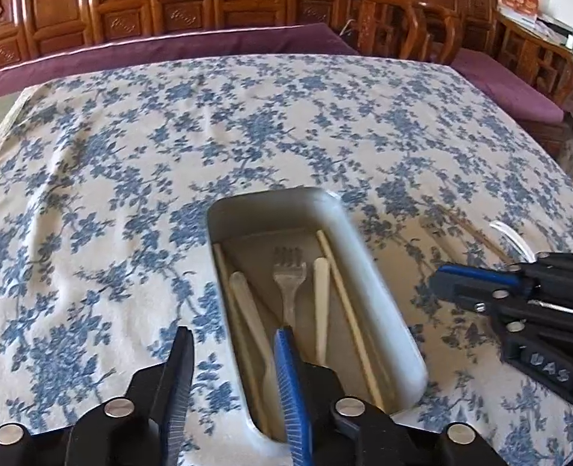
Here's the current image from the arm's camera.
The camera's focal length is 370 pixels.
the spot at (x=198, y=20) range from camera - 114.1 cm
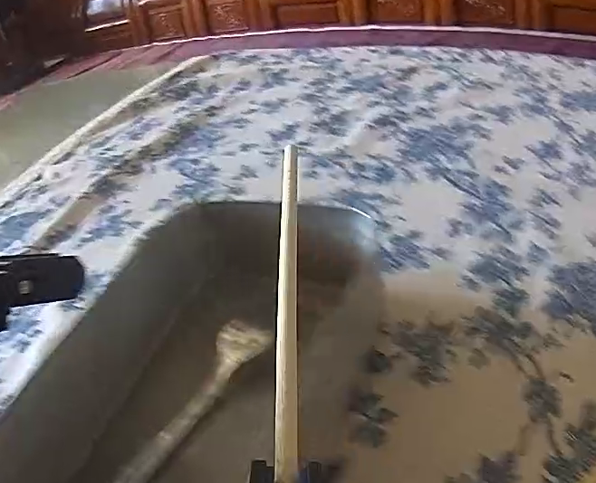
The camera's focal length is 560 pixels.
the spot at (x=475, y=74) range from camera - 58.3 cm
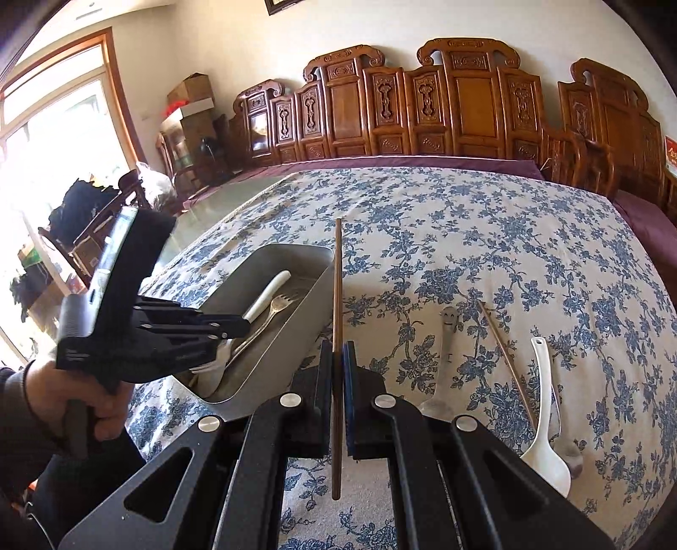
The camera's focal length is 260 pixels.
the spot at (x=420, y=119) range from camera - 105.4 cm
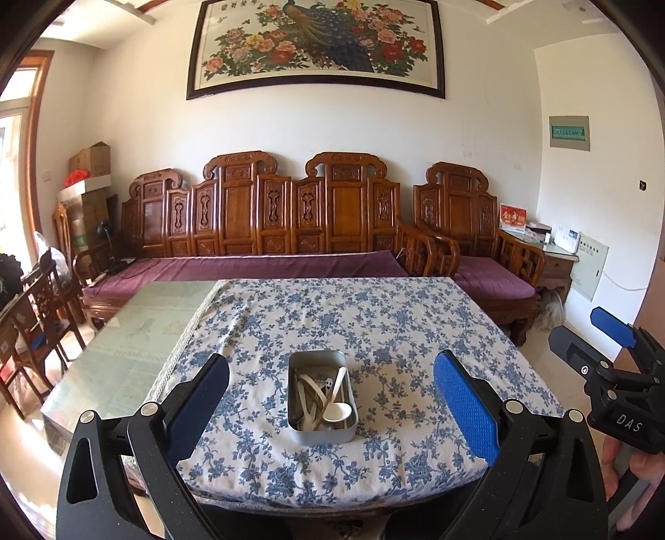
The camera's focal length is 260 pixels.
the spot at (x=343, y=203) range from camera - 156.5 cm
